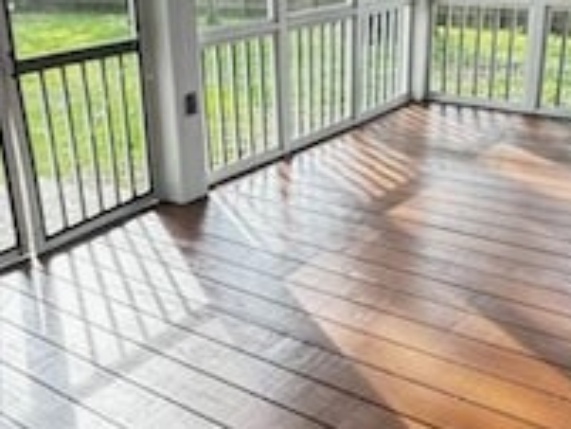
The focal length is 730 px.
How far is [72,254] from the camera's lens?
130 inches

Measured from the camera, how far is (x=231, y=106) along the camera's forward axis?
419 cm

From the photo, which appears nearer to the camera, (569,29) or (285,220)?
(285,220)

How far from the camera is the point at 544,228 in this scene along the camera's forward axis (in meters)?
3.43

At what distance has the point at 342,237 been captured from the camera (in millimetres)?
3394

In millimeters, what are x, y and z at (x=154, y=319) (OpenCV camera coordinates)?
(-491, 394, 2731)

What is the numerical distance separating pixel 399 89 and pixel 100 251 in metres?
3.22

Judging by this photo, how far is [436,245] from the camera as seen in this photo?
10.7 ft

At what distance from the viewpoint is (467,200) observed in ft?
12.5

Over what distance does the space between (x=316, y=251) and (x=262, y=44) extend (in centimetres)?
155

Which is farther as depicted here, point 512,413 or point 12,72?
point 12,72

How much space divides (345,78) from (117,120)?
6.53 feet

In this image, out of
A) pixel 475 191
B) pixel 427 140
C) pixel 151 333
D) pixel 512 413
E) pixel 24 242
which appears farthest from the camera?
pixel 427 140

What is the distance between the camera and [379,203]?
12.5 ft

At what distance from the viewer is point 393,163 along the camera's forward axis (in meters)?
4.42

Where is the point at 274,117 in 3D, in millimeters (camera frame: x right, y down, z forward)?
(-73, -590, 4477)

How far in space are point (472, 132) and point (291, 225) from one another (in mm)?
2027

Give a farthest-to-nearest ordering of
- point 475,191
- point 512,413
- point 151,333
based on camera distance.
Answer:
point 475,191, point 151,333, point 512,413

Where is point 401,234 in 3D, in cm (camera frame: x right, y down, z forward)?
(54, 9, 340)

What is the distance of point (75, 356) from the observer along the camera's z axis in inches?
98.5

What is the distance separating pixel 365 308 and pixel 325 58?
2541 millimetres

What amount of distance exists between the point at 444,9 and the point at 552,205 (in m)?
2.42

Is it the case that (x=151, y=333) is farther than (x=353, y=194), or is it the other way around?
(x=353, y=194)
